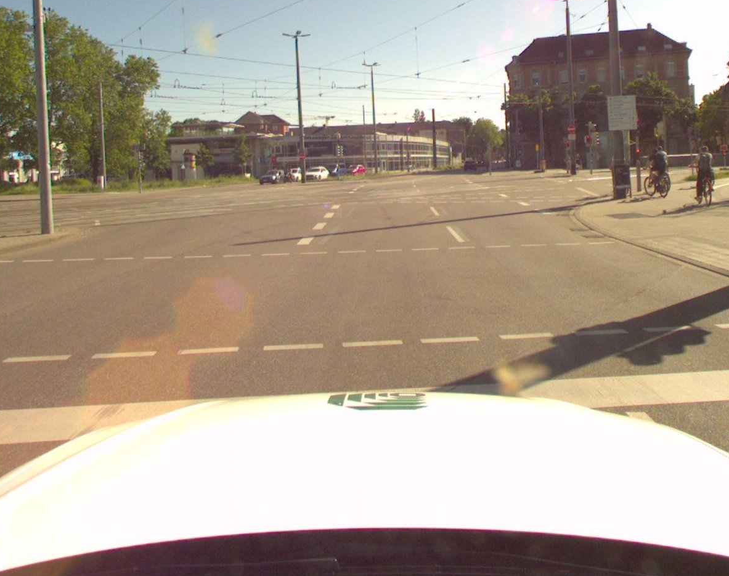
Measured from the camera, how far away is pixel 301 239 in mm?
13185

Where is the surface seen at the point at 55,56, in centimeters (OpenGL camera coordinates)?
(-3414, 2500, -6250)

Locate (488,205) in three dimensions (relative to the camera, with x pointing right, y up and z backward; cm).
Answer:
(435, 285, -2070)

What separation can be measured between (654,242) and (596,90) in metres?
72.6

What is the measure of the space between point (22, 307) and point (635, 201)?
60.4 feet

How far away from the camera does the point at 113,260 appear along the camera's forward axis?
1065 cm

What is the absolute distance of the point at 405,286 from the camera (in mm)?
7848

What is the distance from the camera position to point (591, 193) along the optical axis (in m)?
25.0

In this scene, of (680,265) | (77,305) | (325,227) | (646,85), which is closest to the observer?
(77,305)

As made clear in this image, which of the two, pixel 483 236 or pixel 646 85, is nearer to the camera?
pixel 483 236

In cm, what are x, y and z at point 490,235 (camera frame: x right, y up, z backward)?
(275, 115, -1303)

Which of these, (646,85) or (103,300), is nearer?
(103,300)

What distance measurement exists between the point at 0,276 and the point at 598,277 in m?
8.71

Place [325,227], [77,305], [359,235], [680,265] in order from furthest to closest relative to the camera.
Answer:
[325,227], [359,235], [680,265], [77,305]

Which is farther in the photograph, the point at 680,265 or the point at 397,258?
the point at 397,258

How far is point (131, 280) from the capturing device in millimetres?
8627

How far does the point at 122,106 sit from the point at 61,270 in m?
64.2

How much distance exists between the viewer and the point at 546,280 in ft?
26.0

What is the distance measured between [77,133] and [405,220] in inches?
2530

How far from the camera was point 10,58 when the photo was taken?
2058 inches

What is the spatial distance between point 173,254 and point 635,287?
26.0 feet

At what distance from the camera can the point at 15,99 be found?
180ft

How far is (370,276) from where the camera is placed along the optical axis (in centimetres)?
852
